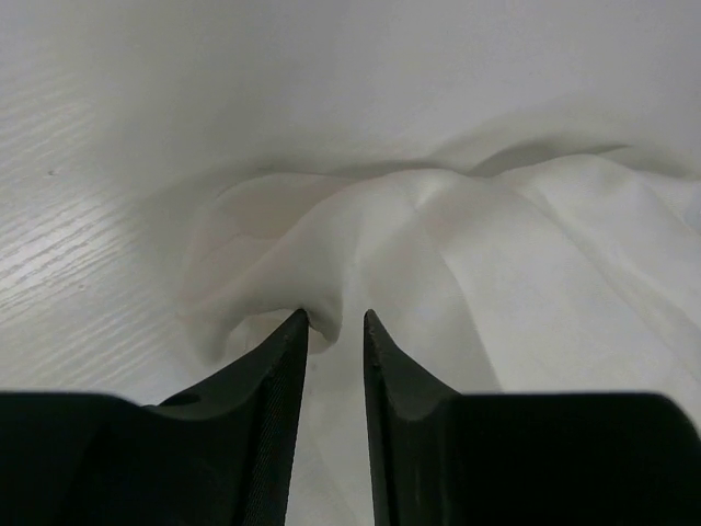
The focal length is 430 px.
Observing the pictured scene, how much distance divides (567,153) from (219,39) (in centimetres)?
19.4

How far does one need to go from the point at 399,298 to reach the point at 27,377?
0.154 meters

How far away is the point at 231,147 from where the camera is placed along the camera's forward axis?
176 millimetres

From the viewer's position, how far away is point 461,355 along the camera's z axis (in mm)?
196

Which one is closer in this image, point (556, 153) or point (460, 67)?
point (460, 67)

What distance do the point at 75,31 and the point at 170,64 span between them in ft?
0.102

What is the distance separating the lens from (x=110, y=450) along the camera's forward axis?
3.5 cm

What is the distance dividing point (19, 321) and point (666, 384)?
294 millimetres

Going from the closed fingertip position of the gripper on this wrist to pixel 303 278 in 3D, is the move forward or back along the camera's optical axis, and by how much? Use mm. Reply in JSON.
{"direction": "forward", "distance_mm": 25}

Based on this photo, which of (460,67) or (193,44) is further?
(460,67)

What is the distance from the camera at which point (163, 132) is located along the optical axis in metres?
0.165

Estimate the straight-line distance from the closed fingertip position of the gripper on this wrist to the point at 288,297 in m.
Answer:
0.032

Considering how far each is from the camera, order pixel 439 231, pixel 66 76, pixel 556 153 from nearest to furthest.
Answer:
pixel 66 76 < pixel 439 231 < pixel 556 153

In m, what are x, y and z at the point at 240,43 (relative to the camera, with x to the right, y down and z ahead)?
(-0.043, -0.088, 0.167)

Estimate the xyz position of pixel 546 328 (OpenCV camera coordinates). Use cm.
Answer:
(9.2, 2.9, 20.1)

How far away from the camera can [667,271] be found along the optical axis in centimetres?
21.5

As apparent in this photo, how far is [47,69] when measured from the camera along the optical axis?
0.483 feet

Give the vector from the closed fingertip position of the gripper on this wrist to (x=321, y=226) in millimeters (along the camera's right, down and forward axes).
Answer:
(-6, -33, 23)

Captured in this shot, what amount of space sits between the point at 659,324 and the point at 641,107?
133 mm

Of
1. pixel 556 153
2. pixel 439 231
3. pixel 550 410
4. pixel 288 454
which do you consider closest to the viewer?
pixel 550 410

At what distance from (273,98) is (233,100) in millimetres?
16

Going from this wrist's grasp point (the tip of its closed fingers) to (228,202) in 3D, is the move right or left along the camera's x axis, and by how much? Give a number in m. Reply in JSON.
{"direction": "left", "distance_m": 0.045}

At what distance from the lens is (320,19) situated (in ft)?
0.578

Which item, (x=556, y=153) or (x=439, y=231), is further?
(x=556, y=153)

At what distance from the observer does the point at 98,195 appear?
163 millimetres

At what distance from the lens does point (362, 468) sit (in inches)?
9.13

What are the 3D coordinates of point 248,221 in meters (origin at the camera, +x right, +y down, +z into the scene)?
(-0.044, -0.019, 0.183)
